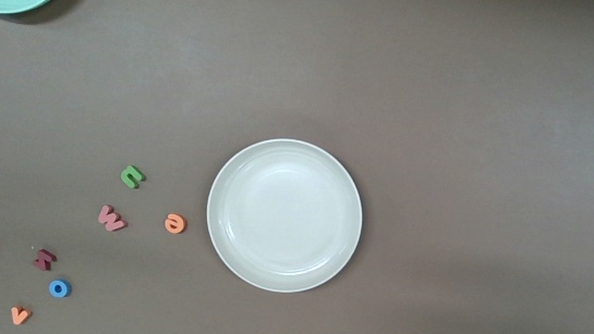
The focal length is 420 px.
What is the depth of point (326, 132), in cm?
54.3
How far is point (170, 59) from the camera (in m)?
0.54
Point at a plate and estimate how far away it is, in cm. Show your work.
Position in the image: (283, 203)
Opposite edges: (207, 215), (361, 215)
Size in the image = 361 − 207 = 154 px
Actual size ≈ 19.7 cm
Distance from the camera = focal length × actual size / size in the image = 420 × 19.7 / 154 = 53.7 cm
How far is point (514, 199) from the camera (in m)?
0.55
